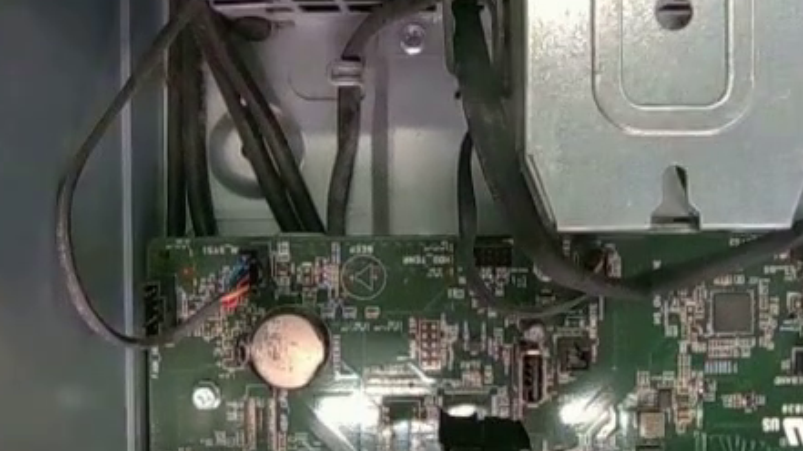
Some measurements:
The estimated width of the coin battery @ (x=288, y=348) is 0.8 inches.
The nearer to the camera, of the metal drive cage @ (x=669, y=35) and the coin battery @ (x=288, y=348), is the metal drive cage.
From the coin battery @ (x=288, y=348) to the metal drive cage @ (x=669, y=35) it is 5.1 inches.
